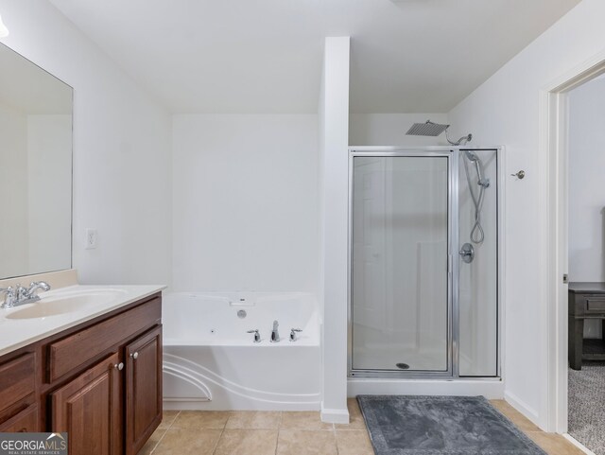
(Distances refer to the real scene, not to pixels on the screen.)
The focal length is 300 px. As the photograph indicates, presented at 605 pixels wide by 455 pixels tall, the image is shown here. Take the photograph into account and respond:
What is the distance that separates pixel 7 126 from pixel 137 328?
3.80 feet

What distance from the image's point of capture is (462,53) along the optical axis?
2.10 m

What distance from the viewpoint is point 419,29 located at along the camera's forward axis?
1.85m

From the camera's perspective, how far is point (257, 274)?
10.4 feet

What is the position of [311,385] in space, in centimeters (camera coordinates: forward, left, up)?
(207, -6, -109)

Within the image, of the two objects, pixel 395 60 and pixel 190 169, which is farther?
pixel 190 169

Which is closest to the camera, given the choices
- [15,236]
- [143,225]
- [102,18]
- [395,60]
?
[15,236]

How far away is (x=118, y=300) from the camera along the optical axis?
4.46 ft

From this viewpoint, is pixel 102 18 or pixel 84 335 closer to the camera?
pixel 84 335

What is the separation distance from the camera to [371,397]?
2191 mm

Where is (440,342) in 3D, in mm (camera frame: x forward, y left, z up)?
(2354, -1090, -907)

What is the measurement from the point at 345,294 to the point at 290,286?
4.19 ft

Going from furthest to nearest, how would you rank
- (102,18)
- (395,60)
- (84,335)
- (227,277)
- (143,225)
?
(227,277) → (143,225) → (395,60) → (102,18) → (84,335)

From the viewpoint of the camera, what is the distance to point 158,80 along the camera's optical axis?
8.13 feet

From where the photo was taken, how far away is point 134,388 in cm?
143

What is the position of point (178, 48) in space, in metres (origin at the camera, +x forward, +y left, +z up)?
(2.03, 0.84, 1.21)

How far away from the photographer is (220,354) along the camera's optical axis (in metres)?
2.05

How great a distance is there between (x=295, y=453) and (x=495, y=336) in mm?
1691

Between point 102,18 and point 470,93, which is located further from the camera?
point 470,93

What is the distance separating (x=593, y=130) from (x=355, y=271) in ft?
9.08

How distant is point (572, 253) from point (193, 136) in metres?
3.98

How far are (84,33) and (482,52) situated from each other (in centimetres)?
263

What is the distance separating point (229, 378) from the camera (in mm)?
2072
